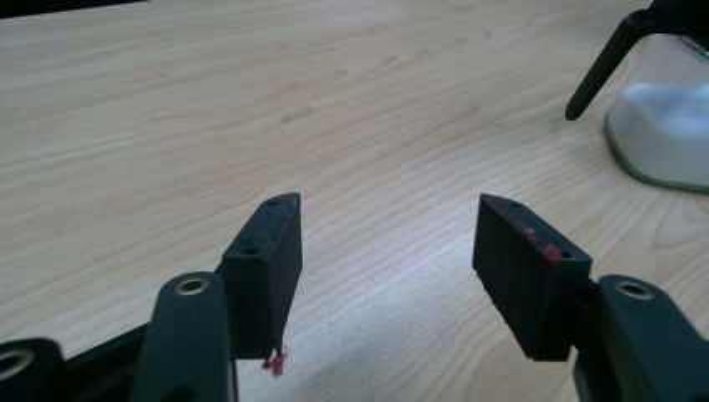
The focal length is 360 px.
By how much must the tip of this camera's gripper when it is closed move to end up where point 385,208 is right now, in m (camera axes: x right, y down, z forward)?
(0.005, -0.003, 0.064)

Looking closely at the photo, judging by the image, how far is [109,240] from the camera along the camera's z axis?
0.157 meters

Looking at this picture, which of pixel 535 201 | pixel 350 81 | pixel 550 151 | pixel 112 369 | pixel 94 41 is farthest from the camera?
pixel 94 41

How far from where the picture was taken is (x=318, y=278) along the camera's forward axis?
147mm

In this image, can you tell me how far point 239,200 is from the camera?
0.177m

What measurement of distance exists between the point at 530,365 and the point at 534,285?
7.0 cm

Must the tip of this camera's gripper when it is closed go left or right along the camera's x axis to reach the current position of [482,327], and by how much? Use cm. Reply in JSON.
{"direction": "right", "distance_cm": 3.8}

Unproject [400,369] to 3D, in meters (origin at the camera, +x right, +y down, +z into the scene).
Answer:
(0.016, 0.057, 0.123)

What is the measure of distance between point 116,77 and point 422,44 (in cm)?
24.5

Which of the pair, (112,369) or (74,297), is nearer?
(112,369)

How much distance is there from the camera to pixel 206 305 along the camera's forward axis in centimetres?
6.2

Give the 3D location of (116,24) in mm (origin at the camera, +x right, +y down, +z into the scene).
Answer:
(-216, -161, 328)

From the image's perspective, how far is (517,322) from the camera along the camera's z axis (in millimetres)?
81

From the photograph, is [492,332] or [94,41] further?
[94,41]

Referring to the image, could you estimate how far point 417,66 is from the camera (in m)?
0.290

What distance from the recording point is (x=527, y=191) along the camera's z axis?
189 millimetres

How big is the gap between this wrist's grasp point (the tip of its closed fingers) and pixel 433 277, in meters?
0.051

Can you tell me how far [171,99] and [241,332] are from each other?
0.216 meters

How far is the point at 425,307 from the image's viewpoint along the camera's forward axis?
0.140m

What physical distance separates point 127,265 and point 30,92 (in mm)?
180

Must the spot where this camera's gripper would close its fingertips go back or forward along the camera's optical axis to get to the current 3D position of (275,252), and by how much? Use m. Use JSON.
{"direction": "back", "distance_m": 0.038}

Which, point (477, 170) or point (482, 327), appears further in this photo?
point (477, 170)

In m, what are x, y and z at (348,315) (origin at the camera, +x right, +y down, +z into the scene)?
(-0.002, 0.043, 0.136)

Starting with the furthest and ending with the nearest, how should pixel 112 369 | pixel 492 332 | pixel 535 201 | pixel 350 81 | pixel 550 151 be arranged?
1. pixel 350 81
2. pixel 550 151
3. pixel 535 201
4. pixel 492 332
5. pixel 112 369

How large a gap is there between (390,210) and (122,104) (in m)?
0.189

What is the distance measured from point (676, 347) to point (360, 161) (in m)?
0.162

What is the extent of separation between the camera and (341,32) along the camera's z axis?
0.332 metres
